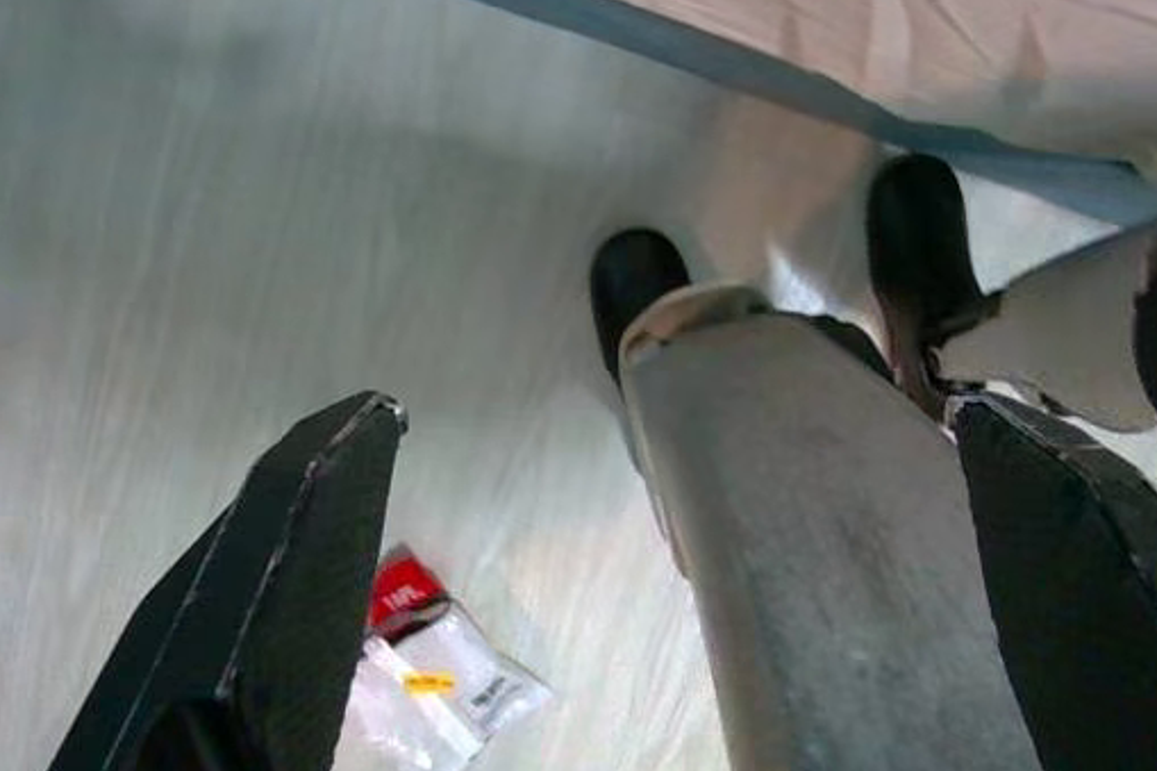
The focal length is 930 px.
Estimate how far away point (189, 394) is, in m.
0.632
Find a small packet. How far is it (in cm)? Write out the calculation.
Pixel: (435, 692)
Edges: (361, 731), (471, 622)
Span in the image = sqrt((471 - 361)^2 + (731 - 622)^2) = 155 px
Real span: about 11.4 cm
Depth = focal length * real span / span in the image = 930 * 11.4 / 155 = 68.4 cm
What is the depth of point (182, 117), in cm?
59.4
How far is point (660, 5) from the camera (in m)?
0.408
